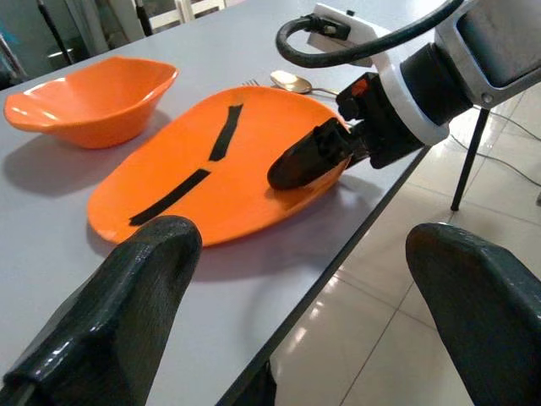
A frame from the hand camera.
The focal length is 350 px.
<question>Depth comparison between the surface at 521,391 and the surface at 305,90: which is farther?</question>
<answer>surface at 305,90</answer>
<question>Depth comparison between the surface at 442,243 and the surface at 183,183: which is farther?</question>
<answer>surface at 183,183</answer>
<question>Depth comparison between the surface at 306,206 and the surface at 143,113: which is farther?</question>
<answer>surface at 143,113</answer>
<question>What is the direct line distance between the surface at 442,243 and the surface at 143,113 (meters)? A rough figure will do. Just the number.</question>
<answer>0.34</answer>
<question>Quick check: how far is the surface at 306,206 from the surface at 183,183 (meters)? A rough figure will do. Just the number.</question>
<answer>0.11</answer>
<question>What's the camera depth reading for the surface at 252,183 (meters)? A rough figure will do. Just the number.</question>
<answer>0.29</answer>
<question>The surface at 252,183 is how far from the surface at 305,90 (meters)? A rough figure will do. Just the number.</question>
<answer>0.19</answer>
